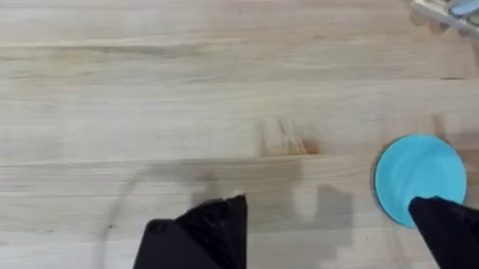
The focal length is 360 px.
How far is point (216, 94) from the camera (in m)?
0.434
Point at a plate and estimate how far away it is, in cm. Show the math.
Location: (420, 180)
Opposite edges: (376, 198), (460, 155)
Size in the image = √((460 − 376)² + (198 − 155)²) = 94 px
Physical size ≈ 11.9 cm
Distance = focal length × physical size / size in the image = 360 × 11.9 / 94 = 45.6 cm
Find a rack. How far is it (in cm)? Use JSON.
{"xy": [469, 15], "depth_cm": 42.6}
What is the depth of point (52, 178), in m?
0.414
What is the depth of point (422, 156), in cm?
44.4
